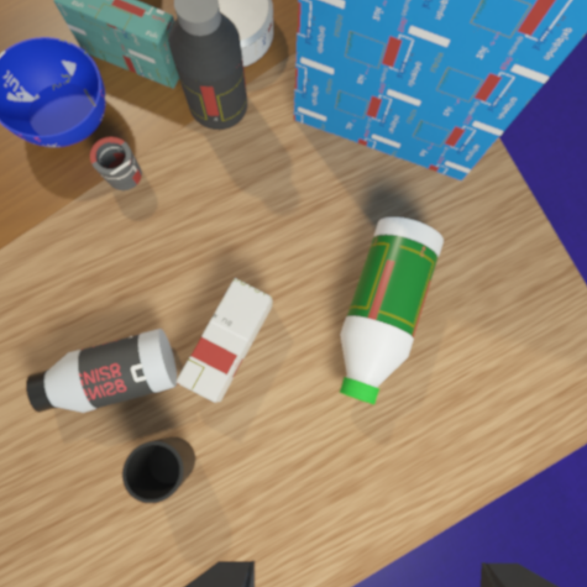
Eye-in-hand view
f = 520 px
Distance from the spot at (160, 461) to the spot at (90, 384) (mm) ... 83
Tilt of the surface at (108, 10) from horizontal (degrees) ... 0
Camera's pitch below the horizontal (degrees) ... 79
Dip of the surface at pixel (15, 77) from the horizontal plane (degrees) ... 70
